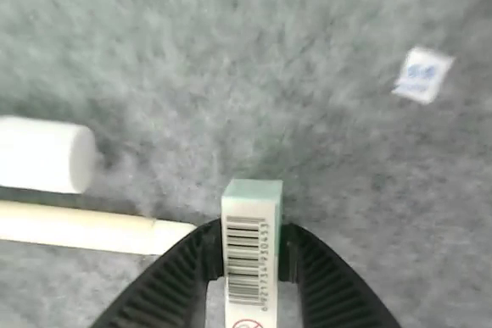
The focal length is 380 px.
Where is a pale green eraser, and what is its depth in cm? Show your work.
Position in the image: (251, 214)
Edge pixels: (224, 275), (277, 277)
Size in pixels = √((277 - 224)² + (277 - 275)²) = 53 px
True size ≈ 1.7 cm
Distance from the camera = focal length · true size / size in pixels = 380 · 1.7 / 53 = 12.2 cm
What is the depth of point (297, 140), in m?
0.133
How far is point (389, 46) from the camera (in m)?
0.122
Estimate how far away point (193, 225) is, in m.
0.143
